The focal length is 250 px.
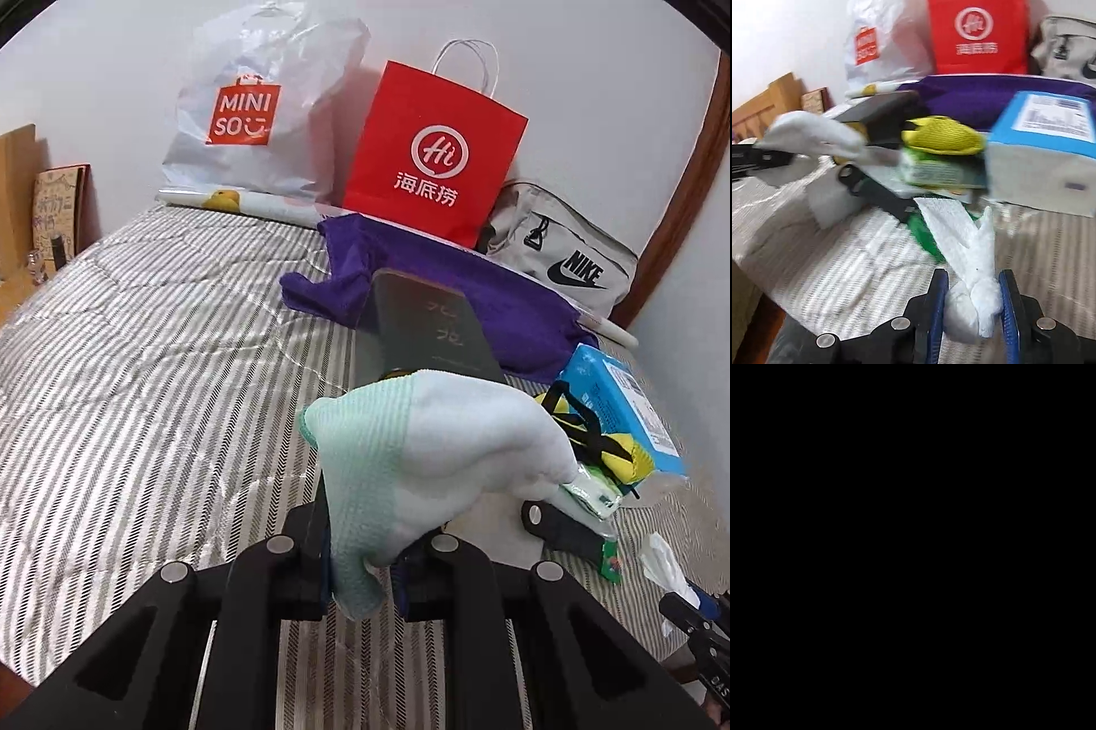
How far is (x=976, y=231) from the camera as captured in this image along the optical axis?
0.445 ft

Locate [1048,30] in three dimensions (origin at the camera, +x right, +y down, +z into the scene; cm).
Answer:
(27.1, -35.9, 42.3)

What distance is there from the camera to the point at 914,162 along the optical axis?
19.5 centimetres

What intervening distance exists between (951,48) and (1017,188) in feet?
1.654

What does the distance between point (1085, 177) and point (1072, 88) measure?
1.127 ft

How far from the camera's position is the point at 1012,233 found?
0.564ft

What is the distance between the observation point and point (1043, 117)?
190mm

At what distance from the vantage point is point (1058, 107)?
0.690ft

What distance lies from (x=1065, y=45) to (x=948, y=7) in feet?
0.938

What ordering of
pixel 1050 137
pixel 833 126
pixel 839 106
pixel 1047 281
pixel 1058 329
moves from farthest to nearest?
1. pixel 839 106
2. pixel 833 126
3. pixel 1050 137
4. pixel 1047 281
5. pixel 1058 329

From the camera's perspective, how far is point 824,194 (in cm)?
22.6

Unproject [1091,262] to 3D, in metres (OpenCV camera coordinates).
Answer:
(0.121, 0.054, 0.131)

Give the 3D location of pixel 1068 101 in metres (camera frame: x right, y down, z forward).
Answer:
(0.162, -0.095, 0.223)

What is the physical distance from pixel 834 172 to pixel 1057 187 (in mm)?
203

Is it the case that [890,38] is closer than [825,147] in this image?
No

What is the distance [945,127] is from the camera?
183 millimetres

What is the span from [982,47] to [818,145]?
46.8 centimetres

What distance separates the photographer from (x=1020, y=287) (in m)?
0.135

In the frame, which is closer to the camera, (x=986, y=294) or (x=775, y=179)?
(x=986, y=294)

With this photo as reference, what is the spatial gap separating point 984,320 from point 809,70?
113.1 centimetres

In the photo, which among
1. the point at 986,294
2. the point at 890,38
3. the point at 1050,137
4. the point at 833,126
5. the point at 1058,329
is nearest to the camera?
the point at 1058,329

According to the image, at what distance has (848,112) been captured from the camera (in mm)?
313
